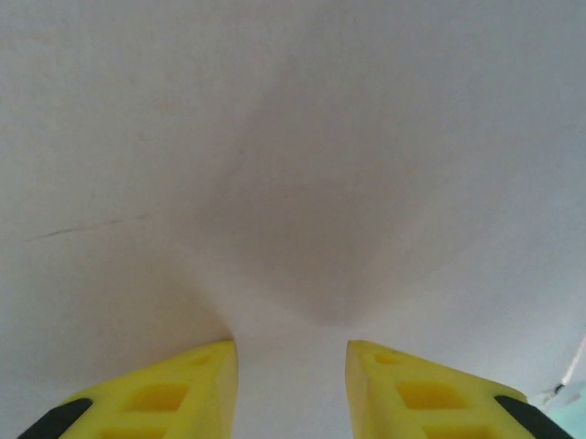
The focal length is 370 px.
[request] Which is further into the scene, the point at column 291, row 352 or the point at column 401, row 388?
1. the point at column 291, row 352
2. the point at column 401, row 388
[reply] 1
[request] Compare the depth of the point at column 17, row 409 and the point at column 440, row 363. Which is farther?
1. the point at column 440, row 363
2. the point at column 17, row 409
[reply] 1
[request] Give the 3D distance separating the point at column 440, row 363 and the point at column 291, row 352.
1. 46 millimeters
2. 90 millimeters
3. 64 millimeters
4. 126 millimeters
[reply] 3
